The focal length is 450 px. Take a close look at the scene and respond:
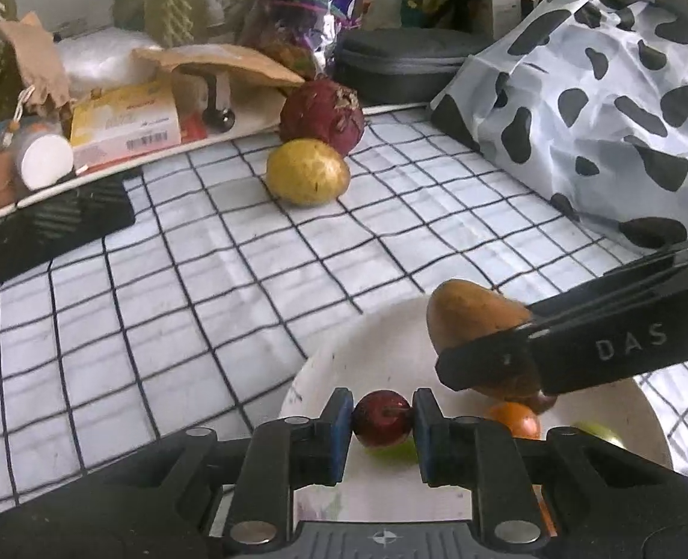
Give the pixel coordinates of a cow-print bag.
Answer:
(628, 95)

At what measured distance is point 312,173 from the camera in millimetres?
315

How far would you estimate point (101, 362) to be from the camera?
0.763 ft

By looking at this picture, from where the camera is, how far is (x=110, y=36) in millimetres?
426

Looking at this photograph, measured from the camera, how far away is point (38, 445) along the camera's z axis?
0.622ft

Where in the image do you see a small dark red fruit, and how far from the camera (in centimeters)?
(382, 417), 13.3 centimeters

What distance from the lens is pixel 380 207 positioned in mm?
354

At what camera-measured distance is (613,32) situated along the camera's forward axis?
418 mm

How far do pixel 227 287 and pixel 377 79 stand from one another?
290mm

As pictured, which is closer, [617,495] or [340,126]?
[617,495]

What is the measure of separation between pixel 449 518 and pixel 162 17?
0.548 m

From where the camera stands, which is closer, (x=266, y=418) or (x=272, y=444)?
(x=272, y=444)

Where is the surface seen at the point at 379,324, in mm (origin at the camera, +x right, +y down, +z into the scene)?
(19, 23, 234)

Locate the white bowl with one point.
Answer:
(364, 348)

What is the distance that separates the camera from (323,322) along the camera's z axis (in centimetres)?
26.8

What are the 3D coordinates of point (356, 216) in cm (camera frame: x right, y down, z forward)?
(1.0, -4.9, 34.5)

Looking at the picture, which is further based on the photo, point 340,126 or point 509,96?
point 509,96

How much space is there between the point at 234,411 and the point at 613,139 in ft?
1.342

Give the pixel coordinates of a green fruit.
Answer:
(598, 432)

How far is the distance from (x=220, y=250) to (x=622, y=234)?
345 mm

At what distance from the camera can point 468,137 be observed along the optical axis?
1.447 feet
